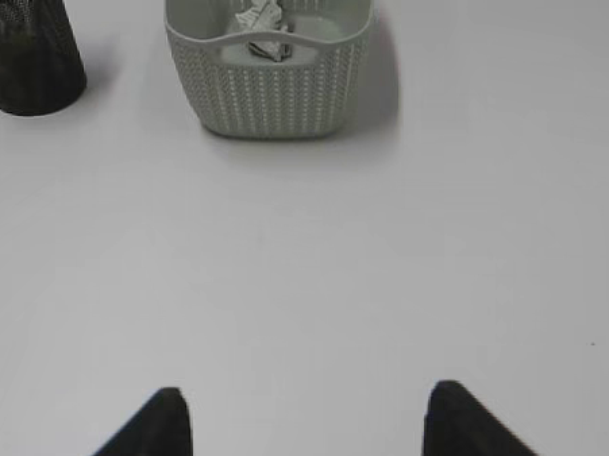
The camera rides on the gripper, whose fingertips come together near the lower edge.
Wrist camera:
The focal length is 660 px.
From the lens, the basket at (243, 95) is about 18 in away.
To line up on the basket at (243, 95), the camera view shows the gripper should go up.
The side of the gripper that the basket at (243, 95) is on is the left.
